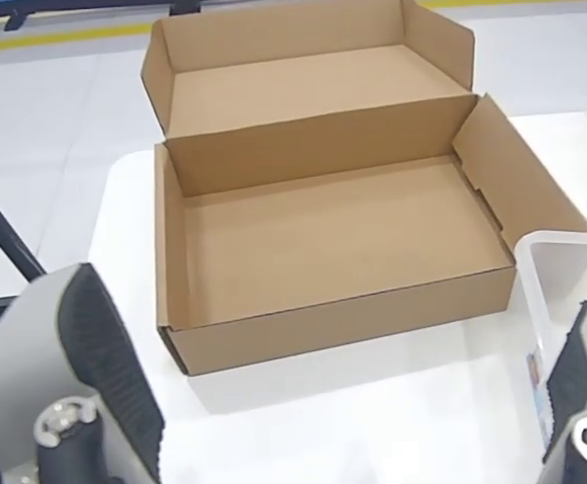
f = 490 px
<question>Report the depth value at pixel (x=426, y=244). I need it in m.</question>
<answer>The depth is 0.448 meters.</answer>
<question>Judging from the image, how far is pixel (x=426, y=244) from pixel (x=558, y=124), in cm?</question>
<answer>Close to 25.5 centimeters.</answer>
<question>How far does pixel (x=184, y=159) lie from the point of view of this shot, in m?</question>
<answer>Close to 0.474 meters.</answer>
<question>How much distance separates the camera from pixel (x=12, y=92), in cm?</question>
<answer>About 176.0 centimeters.</answer>
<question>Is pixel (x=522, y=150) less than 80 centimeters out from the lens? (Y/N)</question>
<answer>Y</answer>
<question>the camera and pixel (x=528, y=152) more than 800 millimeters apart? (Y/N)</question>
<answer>N</answer>
